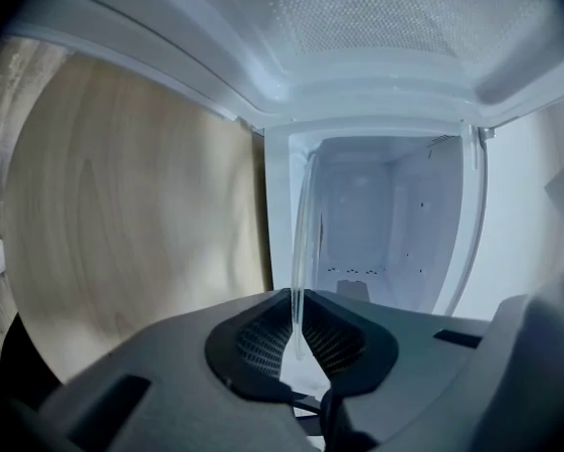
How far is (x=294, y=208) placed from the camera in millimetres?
165

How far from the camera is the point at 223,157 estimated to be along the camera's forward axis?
0.126 meters

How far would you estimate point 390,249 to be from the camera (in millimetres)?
334

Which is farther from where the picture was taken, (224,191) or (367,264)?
(367,264)

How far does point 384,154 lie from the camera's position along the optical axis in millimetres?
249

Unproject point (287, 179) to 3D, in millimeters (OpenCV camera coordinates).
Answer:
(5, -48, 152)

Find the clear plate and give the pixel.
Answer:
(298, 263)

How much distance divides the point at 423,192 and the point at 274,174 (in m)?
0.241

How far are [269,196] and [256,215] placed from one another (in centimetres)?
3.3

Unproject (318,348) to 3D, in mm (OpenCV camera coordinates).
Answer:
(22, 82, 84)

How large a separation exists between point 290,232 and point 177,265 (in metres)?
0.111

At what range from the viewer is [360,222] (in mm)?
368

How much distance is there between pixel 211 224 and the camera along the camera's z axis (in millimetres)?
124

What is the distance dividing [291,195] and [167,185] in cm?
11.0

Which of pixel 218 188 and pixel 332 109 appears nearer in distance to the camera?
pixel 332 109

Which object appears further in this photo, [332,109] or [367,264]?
[367,264]

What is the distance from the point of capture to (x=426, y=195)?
6.94 inches

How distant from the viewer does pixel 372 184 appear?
1.080 feet
